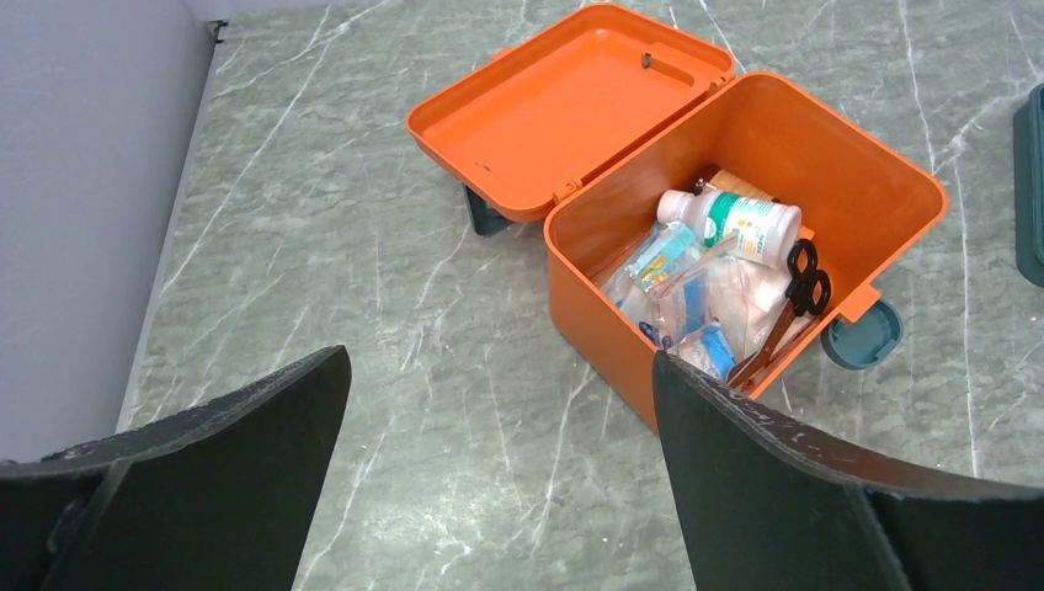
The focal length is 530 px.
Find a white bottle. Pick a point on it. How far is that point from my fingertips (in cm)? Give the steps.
Where the fingertips would meet: at (498, 361), depth: about 14.9 cm
White bottle: at (715, 212), depth: about 38.8 cm
Ahead = object depth - fingertip depth = 38.8 - 14.9 = 23.9 cm
Right of the fingertips: about 14.9 cm
Down from the fingertips: about -8.1 cm
Total distance = sqrt(ahead^2 + right^2 + down^2) = sqrt(23.9^2 + 14.9^2 + (-8.1)^2) = 29.3 cm
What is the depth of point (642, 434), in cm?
39.0
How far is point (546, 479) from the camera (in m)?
0.378
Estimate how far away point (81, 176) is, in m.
0.429
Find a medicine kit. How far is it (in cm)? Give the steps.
Location: (589, 123)
Opposite edges: (548, 288), (794, 83)
Size in the image = sqrt((794 - 548)^2 + (288 - 83)^2) = 320 px
Physical size: about 22.5 cm
Depth = focal length * physical size / size in the image = 530 * 22.5 / 320 = 37.3 cm
